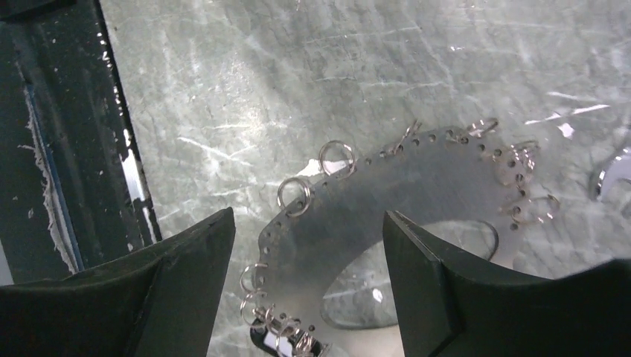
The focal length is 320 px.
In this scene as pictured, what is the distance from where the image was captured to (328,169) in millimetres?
196

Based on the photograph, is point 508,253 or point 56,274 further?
point 56,274

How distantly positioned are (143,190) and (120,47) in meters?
0.094

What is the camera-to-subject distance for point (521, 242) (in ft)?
0.604

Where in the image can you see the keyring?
(417, 187)

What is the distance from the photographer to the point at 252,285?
211 millimetres

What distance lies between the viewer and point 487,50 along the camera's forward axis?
0.579 ft

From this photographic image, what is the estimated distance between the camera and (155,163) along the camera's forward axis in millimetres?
212

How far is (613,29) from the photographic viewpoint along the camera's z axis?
16.7 centimetres

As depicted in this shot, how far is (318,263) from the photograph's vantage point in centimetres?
20.2

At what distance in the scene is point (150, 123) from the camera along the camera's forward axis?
0.689 feet

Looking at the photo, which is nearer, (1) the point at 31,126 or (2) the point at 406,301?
(2) the point at 406,301

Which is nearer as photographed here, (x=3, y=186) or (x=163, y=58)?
(x=163, y=58)

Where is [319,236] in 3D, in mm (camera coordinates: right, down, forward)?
(-1, 37, 200)

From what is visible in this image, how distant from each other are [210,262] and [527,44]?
0.192 m

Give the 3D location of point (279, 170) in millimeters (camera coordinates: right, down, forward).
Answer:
(-26, -4, 200)

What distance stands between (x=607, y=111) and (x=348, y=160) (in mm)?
141

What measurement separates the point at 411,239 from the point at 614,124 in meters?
0.155
